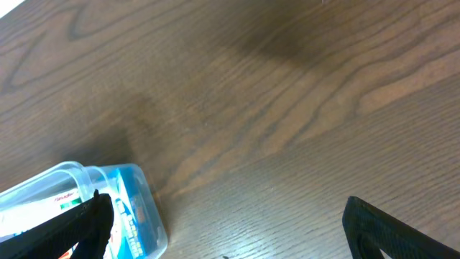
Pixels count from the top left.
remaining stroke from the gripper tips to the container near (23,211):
3.6 in
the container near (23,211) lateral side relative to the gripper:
Left
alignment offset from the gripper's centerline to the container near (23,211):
Left: 7.6 in; down: 3.5 in
